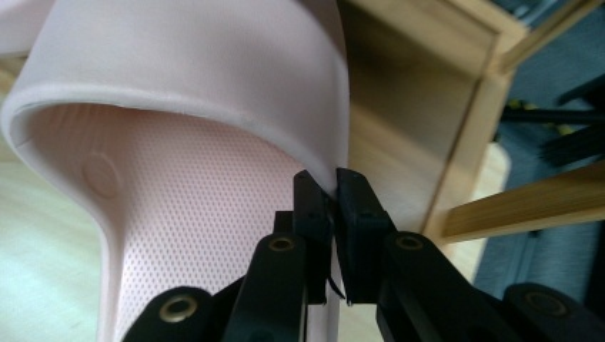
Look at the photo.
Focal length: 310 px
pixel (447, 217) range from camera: 179mm
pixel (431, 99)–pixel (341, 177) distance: 137mm
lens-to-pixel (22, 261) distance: 288mm
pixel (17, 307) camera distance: 277mm
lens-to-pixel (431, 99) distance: 207mm
